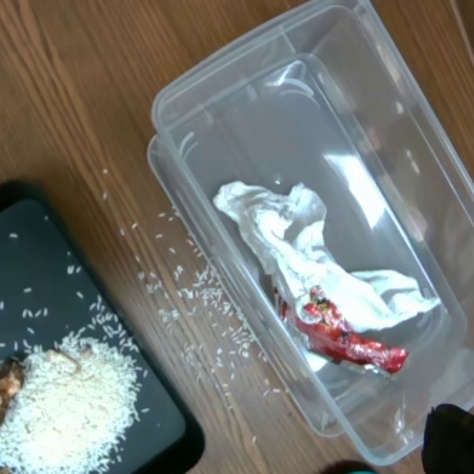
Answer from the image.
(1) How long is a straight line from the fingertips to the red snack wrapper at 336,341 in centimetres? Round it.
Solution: 33 centimetres
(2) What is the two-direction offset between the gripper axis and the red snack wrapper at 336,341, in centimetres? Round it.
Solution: right: 11 centimetres, then down: 17 centimetres
